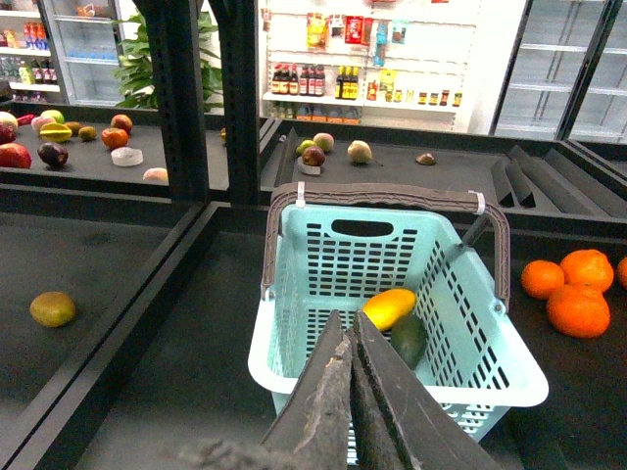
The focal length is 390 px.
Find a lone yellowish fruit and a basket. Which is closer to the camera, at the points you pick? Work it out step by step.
Lone yellowish fruit: pixel (52, 309), depth ≈ 64.1 cm
Basket: pixel (392, 284), depth ≈ 71.4 cm
Depths: 64.1 < 71.4
Closer to the camera: lone yellowish fruit
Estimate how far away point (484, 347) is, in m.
0.455
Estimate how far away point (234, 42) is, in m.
0.790
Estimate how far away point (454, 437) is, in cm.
6.3
